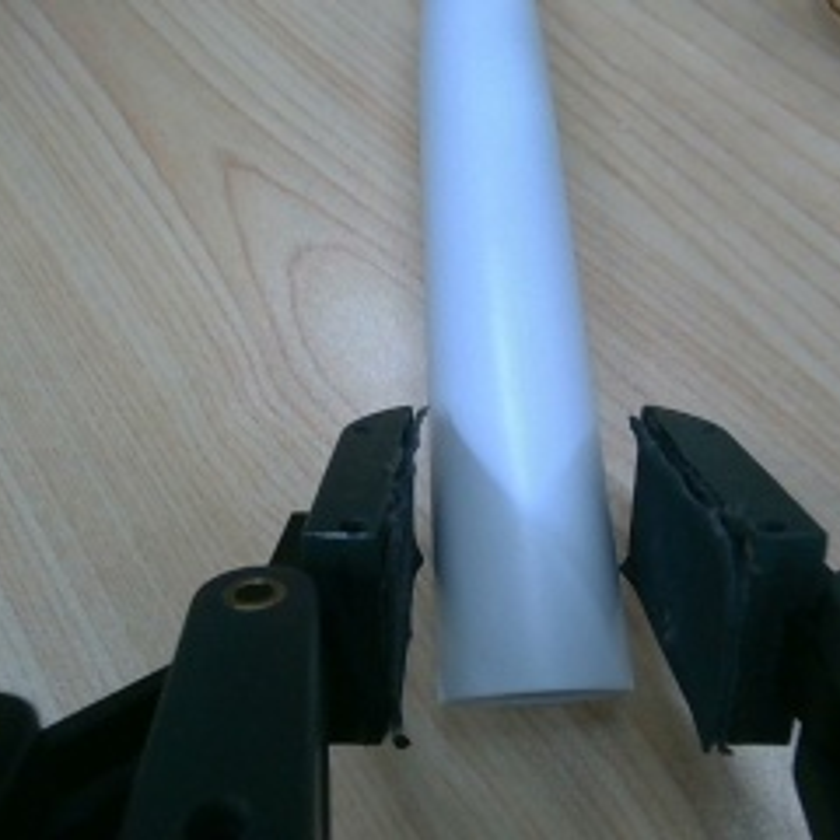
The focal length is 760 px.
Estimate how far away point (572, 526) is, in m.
0.09
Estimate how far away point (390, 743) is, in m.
0.11
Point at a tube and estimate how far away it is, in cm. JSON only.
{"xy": [526, 565], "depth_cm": 8.7}
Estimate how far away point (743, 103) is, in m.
0.15
